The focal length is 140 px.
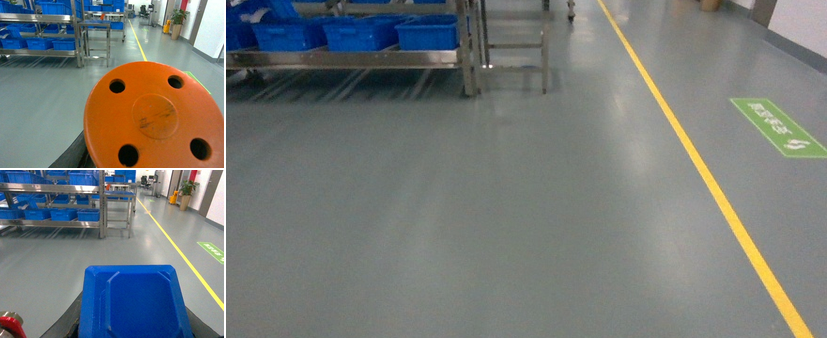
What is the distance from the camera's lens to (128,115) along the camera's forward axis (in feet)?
0.245

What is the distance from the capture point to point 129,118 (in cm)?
7.4

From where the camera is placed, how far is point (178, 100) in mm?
79

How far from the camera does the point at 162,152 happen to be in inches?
2.55

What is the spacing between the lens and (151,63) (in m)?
0.093

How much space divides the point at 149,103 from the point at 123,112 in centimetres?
1.5

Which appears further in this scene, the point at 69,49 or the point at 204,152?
the point at 69,49

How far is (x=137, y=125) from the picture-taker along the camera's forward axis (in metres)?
0.072

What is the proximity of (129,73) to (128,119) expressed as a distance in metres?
0.030

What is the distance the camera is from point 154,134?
0.069m

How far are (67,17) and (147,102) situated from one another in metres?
2.392

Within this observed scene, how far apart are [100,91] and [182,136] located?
4.9cm

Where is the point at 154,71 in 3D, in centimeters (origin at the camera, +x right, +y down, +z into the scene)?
(2.5, -1.0, 8.9)

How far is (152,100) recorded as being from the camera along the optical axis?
0.077 meters

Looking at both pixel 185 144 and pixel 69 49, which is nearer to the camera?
pixel 185 144

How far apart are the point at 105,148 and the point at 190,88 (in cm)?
5.9

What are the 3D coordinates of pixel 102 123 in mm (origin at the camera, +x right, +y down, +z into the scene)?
(-6, 19, 73)

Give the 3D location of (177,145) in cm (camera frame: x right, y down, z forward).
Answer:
(3.0, 2.8, 6.6)

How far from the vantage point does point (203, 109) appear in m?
0.075

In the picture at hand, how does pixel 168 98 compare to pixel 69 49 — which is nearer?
pixel 168 98

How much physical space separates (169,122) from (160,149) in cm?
1.4
